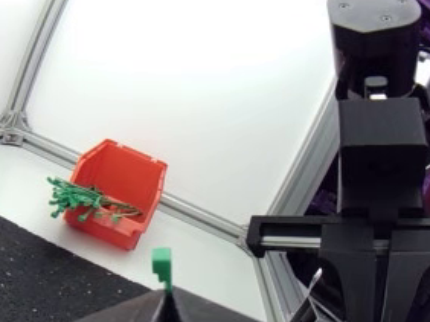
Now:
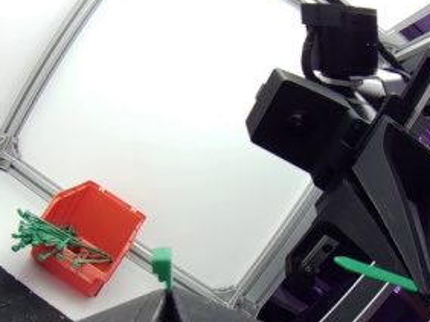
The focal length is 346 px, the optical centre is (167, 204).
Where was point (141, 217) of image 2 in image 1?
[163, 165]
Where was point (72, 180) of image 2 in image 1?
[90, 142]
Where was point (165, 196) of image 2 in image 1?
[181, 142]
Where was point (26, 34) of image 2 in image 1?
[17, 10]
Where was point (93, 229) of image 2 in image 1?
[118, 186]
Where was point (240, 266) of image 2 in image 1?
[264, 200]
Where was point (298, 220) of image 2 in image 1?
[313, 148]
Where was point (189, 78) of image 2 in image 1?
[186, 25]
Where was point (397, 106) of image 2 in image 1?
moved
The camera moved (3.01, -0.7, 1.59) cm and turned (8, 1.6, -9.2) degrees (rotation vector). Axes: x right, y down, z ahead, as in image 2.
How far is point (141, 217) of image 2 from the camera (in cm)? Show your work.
Same point in image 1: (163, 165)
Lens distortion: small
Corrected for the turn = (163, 165) rotated by (-8, -1.6, 9.2) degrees = (156, 212)
Parallax in x = 156 - 141 = 15 px
Pixels from centre = 156 - 167 = -11 px
Depth = (focal length · move right - pixels from centre · move ahead) / parallax = (346 · 3.01 - (-11) · 1.59) / 15 = (1041.46 - (-17.49)) / 15 = 1058.95 / 15 = 70.6 cm
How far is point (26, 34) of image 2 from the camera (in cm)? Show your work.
Same point in image 1: (17, 10)
Lens distortion: too large to triangulate
Depth by eye ≈ 66.0 cm
